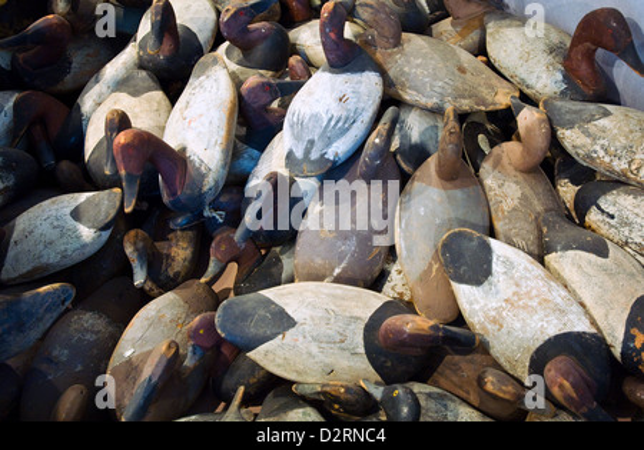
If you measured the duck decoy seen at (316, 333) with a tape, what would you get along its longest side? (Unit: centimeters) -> Around 36.3 cm, longest side.
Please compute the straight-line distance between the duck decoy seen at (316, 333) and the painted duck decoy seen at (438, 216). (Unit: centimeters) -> That's roughly 25.9 cm.
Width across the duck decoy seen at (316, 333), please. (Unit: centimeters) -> Somewhere near 14.2 cm.
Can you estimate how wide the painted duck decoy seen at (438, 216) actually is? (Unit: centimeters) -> The painted duck decoy seen at (438, 216): about 13.7 cm.
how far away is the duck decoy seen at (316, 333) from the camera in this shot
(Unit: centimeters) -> Looks like 101.9 cm.
